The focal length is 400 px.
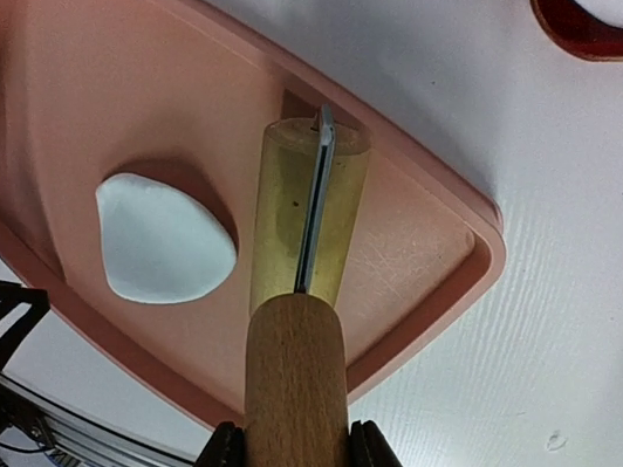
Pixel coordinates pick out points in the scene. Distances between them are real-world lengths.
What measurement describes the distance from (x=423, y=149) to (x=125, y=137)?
0.570 feet

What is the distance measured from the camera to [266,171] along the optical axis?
14.9 cm

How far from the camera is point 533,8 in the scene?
5.71 inches

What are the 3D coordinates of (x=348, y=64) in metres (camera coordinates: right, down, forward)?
(0.018, -0.083, 0.187)

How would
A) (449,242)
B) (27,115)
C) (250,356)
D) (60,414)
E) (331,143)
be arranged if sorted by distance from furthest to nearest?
1. (60,414)
2. (27,115)
3. (449,242)
4. (331,143)
5. (250,356)

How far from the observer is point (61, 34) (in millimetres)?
210

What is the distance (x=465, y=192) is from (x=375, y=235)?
0.053 meters

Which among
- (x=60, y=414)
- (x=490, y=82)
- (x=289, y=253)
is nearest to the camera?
(x=289, y=253)

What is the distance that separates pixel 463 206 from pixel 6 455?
2.757ft

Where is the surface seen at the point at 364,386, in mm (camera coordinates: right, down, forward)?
(32, 92, 228)

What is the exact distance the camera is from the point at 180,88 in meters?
0.208

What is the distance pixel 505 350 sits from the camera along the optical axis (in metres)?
0.226

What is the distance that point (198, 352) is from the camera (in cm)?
27.5

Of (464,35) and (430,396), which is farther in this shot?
(430,396)

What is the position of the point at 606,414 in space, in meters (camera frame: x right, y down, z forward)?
(0.221, 0.135, 0.226)

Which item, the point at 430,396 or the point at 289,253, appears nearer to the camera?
the point at 289,253

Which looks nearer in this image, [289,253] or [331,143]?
[331,143]

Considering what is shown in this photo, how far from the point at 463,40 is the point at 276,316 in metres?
0.155

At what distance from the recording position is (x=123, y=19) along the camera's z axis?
0.199 meters

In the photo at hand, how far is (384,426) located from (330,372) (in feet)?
0.687

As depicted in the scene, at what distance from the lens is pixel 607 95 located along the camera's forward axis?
161 millimetres

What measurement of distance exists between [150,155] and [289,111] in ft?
0.298

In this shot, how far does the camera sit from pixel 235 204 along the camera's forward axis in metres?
0.224
